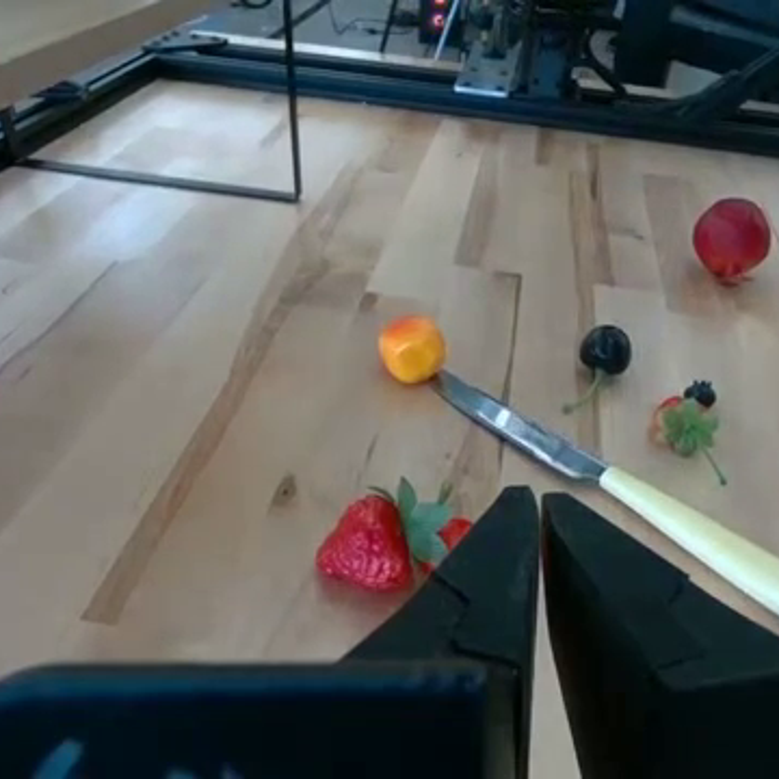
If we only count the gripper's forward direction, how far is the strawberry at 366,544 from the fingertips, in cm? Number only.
10.7
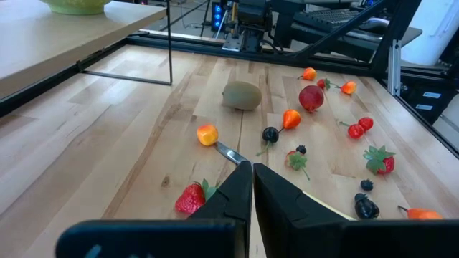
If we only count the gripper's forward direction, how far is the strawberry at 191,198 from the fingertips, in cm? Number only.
10.4
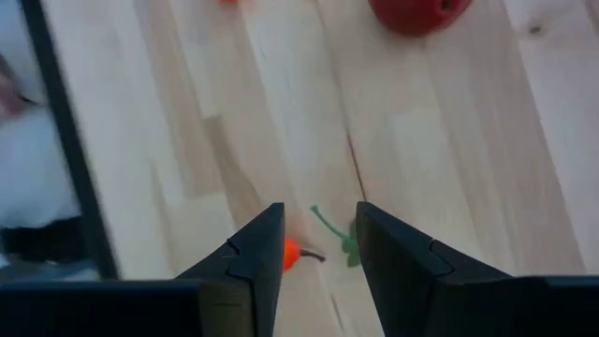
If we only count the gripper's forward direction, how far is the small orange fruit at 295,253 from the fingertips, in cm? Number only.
5.2
